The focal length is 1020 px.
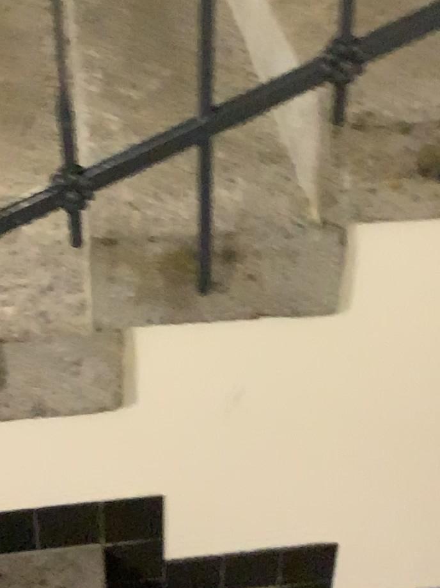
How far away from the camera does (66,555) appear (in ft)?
5.47

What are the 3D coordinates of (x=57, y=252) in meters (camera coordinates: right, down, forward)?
(-0.24, -0.06, 1.47)

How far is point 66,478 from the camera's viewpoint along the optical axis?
1.58 m

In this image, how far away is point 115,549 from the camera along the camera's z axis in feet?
5.53

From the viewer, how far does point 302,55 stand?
1.51 metres

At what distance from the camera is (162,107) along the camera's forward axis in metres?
1.53

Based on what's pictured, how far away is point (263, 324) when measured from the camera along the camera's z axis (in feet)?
4.70

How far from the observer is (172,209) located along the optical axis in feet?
4.37

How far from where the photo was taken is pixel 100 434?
1526mm

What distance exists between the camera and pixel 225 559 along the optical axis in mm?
1753
